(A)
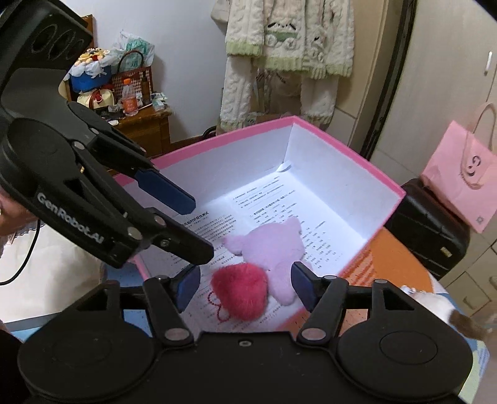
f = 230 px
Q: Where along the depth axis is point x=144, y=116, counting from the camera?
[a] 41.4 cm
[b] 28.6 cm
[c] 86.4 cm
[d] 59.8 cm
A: c
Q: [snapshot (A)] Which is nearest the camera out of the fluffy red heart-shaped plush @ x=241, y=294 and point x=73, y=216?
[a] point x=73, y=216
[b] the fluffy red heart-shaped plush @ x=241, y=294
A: a
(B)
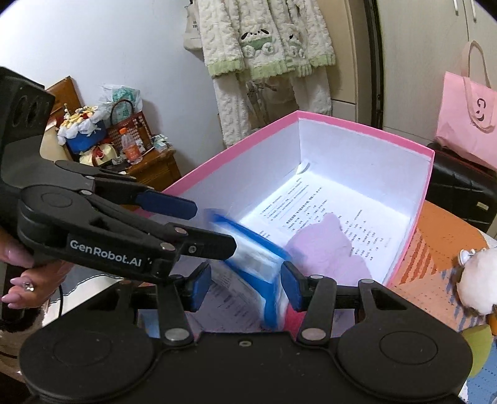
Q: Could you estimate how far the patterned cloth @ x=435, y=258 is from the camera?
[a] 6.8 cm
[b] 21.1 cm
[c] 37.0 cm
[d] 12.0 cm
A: b
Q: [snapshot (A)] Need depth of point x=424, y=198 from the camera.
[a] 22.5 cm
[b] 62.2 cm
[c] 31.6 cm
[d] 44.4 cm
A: b
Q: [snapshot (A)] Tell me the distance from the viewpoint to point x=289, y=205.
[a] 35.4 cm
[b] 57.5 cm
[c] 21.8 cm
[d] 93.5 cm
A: a
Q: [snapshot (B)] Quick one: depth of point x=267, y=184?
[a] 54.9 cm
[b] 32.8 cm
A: b
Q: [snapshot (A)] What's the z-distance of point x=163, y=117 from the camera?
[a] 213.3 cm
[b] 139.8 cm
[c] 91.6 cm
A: c
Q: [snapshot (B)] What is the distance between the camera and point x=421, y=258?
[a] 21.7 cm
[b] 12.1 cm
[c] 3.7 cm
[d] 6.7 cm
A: a
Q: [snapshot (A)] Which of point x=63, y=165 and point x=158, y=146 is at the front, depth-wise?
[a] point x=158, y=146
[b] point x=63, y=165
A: b
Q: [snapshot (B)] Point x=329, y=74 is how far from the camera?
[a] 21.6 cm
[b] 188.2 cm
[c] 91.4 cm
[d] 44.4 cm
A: c
